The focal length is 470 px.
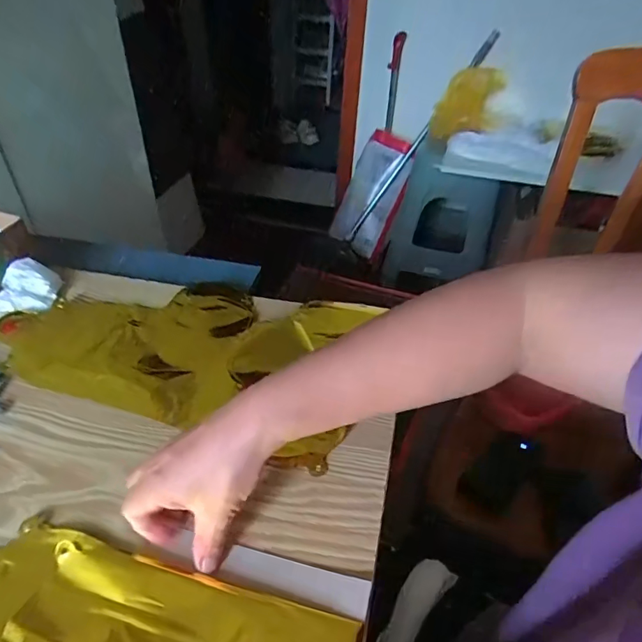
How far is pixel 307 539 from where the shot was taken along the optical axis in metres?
0.336

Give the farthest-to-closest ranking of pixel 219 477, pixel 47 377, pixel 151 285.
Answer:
pixel 151 285
pixel 47 377
pixel 219 477

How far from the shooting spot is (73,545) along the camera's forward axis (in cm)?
31.6

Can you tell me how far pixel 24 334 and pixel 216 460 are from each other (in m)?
0.341

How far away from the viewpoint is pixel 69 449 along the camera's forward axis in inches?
15.49

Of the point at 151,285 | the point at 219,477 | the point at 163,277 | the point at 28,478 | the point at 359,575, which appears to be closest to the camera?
the point at 219,477

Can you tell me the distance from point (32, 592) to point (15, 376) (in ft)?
0.791

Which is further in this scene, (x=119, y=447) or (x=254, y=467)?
(x=119, y=447)

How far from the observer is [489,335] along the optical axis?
0.323 m

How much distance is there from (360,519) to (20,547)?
0.260 metres

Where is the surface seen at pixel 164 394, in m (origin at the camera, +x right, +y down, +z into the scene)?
(-0.152, 0.072, 0.433)

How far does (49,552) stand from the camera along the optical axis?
31.1cm

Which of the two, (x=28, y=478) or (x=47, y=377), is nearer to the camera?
(x=28, y=478)

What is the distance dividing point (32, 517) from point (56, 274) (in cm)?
34.6

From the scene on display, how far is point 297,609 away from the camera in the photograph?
0.292 m

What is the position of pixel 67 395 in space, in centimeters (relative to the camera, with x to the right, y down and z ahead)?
(-25.2, 7.6, 43.9)

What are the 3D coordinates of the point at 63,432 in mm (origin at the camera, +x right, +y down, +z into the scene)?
(-241, 106, 408)

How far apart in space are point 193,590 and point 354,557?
4.65 inches

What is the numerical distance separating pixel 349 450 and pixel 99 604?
0.225 metres

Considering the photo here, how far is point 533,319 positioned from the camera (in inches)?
12.52

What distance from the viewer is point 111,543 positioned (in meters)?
0.322

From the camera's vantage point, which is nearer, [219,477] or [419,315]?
[219,477]

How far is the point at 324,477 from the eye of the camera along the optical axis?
380mm
